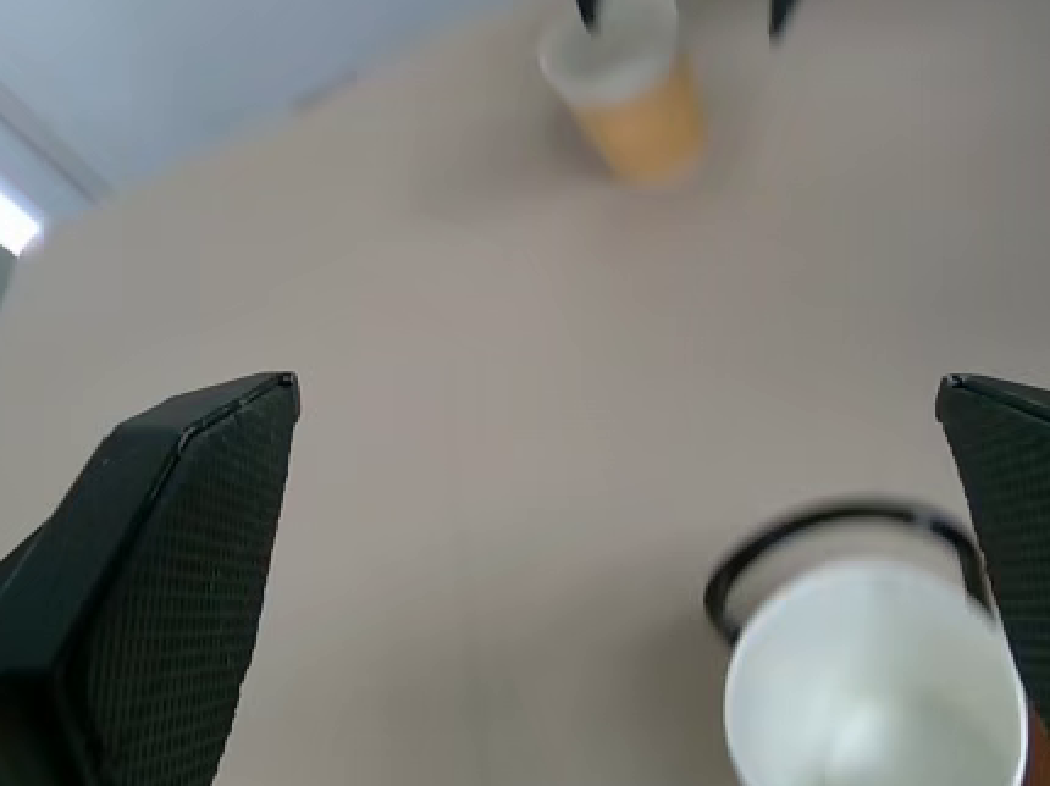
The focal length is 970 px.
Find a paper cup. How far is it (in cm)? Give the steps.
Pixel: (623, 72)
Endpoints: (580, 123), (683, 54)
Size in pixels = √((683 - 580)² + (123 - 54)²) = 124 px
Real size ≈ 5.8 cm
Depth = focal length × real size / size in pixels = 970 × 5.8 / 124 = 45.4 cm
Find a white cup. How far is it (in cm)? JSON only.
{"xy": [872, 692], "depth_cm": 29.5}
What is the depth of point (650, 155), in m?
0.478
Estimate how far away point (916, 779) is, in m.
0.289
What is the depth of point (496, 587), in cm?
40.2
